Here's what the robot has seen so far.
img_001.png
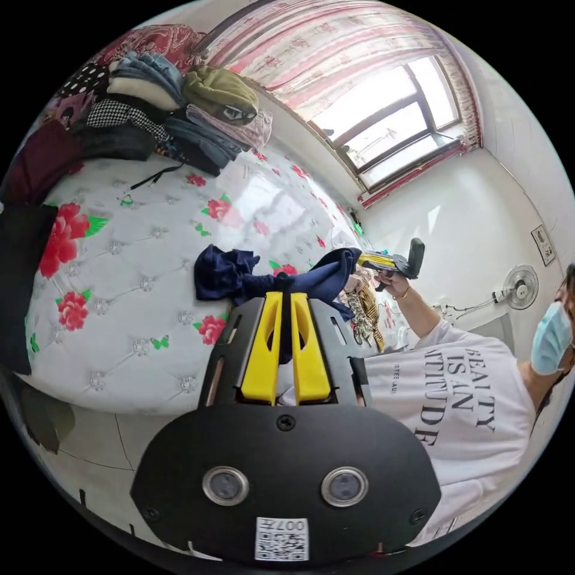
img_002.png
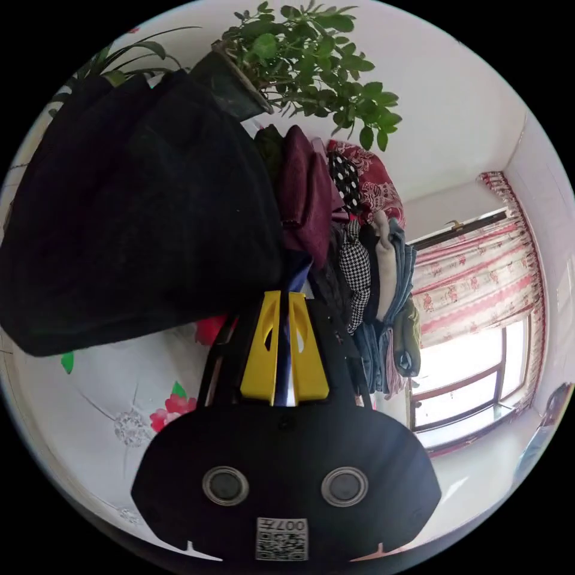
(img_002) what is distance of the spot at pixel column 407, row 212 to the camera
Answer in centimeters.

147.4

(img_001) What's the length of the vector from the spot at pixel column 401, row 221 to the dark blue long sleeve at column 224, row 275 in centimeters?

256.8

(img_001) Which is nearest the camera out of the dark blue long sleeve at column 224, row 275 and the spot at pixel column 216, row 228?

dark blue long sleeve at column 224, row 275

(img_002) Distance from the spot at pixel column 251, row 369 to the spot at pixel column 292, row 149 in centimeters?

36.2

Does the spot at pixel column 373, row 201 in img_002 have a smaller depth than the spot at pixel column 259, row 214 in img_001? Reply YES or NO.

NO

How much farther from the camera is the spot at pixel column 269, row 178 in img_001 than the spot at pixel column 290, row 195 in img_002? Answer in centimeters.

66.2

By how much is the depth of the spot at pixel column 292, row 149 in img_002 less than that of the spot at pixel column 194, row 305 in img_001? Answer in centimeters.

11.2

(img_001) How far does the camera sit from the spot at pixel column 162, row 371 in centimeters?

25.5

